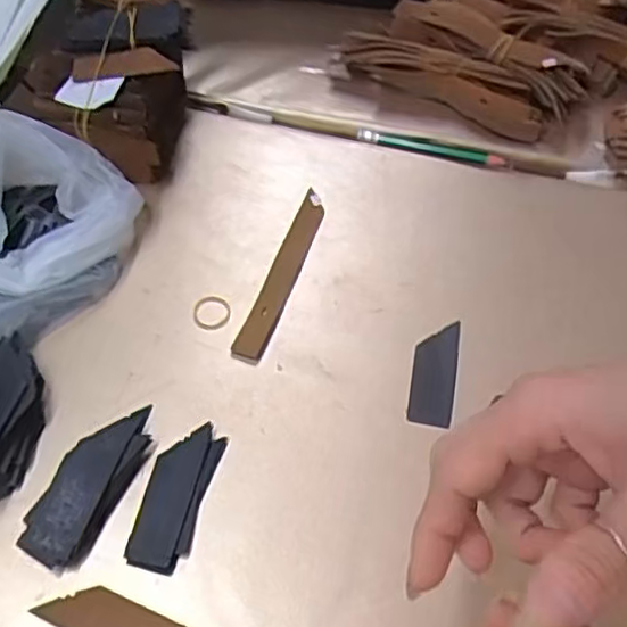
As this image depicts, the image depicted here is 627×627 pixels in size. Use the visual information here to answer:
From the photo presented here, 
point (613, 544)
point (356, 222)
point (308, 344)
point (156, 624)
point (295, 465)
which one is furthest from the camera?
point (356, 222)

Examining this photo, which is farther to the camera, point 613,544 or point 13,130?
point 13,130

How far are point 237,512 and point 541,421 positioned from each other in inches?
6.61

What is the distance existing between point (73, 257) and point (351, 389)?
0.169 m

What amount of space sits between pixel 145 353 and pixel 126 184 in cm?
11.6

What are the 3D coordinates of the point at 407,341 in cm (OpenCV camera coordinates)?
(5.2, 1.6, 41.8)

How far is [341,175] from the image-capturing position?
0.486m

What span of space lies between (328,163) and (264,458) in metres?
0.210

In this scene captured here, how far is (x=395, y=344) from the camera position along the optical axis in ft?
1.366

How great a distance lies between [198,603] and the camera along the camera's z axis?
338 mm

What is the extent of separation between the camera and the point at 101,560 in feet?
1.133

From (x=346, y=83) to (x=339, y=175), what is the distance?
87 millimetres

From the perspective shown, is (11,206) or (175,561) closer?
(175,561)

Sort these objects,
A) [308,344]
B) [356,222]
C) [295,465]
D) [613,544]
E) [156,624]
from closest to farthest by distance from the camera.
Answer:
[613,544] → [156,624] → [295,465] → [308,344] → [356,222]

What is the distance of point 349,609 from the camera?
1.112 feet

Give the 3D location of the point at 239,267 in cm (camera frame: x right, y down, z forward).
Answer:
(-4.4, -2.7, 44.4)

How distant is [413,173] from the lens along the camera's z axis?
0.490 metres

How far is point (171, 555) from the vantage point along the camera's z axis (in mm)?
345

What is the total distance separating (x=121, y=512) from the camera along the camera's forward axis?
35.7 centimetres

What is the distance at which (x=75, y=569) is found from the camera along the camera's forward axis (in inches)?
13.53

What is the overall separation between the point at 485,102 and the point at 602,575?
0.343 meters

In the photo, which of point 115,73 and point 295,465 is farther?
point 115,73

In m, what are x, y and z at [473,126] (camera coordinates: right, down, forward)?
(0.107, -0.125, 0.502)
